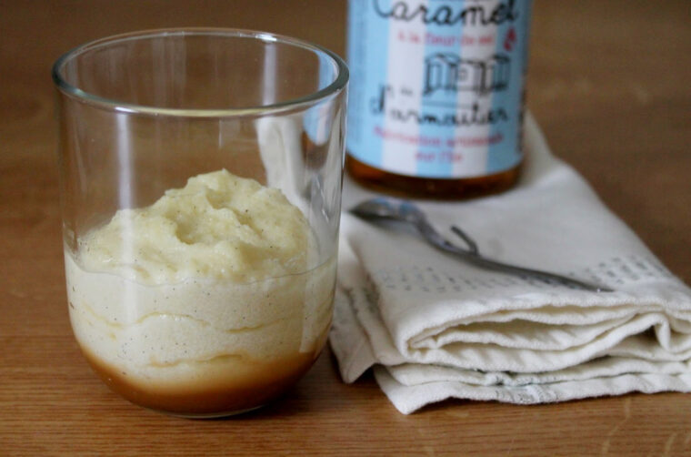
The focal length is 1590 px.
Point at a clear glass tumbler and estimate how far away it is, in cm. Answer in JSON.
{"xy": [200, 211], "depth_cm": 44.0}
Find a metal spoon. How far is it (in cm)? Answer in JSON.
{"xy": [446, 247], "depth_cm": 52.6}
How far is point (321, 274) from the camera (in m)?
0.443
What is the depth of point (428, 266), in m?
0.511
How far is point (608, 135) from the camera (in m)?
0.670
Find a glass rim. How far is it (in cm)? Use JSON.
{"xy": [201, 112], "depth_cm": 41.4}
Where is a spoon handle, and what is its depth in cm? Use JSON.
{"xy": [496, 265], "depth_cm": 51.0}
